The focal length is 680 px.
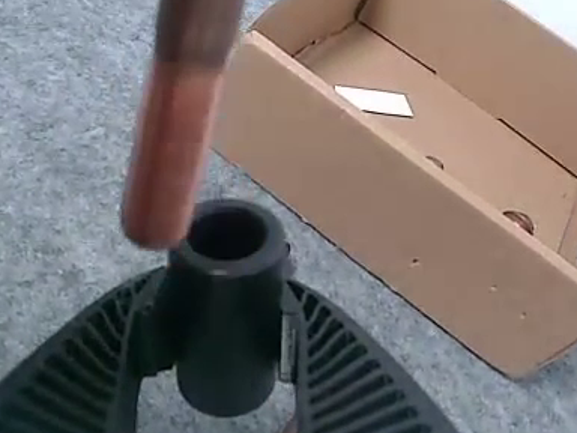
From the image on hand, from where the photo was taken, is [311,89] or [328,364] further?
[311,89]

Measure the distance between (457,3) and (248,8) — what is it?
0.130 metres

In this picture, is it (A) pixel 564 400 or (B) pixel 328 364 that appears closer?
(B) pixel 328 364

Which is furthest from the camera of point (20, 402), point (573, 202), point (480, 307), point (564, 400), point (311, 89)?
point (573, 202)

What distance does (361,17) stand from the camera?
449 mm

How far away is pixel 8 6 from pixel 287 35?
0.142m

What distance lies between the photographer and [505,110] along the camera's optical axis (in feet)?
1.444

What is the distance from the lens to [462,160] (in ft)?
1.326

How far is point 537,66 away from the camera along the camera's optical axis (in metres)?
0.416

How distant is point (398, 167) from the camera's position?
280 mm

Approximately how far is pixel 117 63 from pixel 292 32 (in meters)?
0.093

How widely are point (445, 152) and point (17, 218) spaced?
0.804 feet

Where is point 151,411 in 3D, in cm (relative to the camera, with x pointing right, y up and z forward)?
(-4.9, -6.8, 24.4)

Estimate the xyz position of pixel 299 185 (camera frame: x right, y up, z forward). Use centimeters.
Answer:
(0.5, 1.4, 31.5)

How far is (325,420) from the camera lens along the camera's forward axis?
0.304 feet

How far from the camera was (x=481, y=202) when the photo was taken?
0.274m

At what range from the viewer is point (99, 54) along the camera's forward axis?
338 mm

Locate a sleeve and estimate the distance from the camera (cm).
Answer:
(224,287), 10.6 cm
